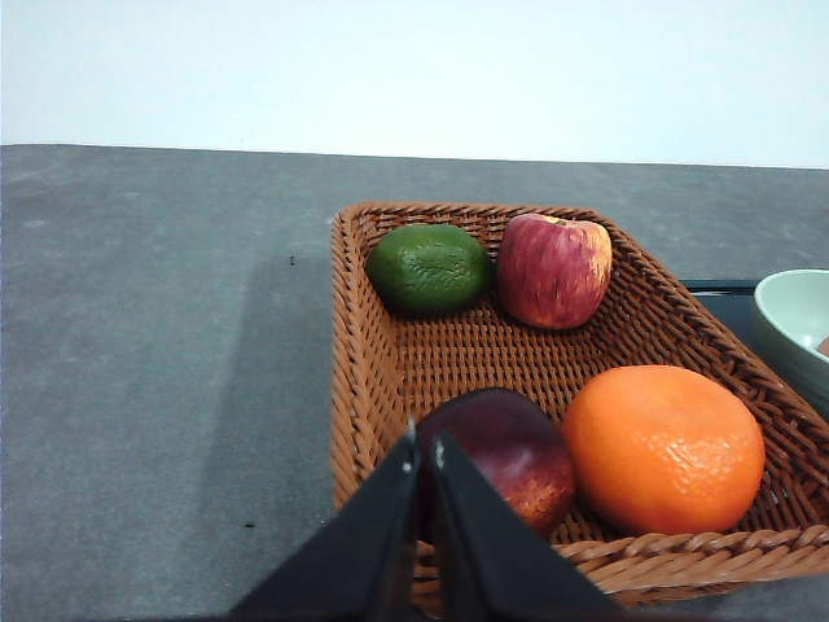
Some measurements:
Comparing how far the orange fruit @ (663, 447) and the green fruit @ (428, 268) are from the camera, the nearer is the orange fruit.
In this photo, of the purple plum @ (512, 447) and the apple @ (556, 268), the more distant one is the apple.
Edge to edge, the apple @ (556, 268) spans 7 cm.
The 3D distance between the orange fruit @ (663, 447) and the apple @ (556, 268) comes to 15 cm.
